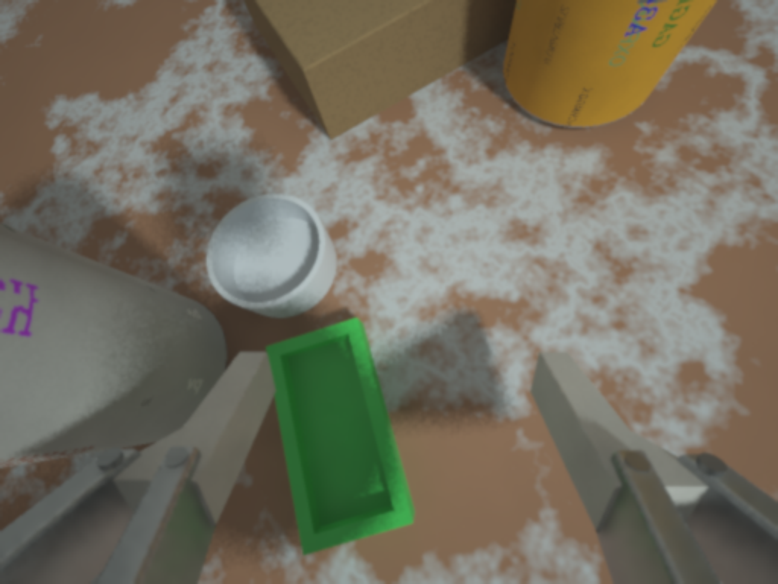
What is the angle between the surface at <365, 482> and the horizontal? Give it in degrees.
0
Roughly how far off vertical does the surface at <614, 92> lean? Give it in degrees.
0
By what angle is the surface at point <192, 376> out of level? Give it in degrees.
90
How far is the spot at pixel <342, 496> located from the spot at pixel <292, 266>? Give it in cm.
10
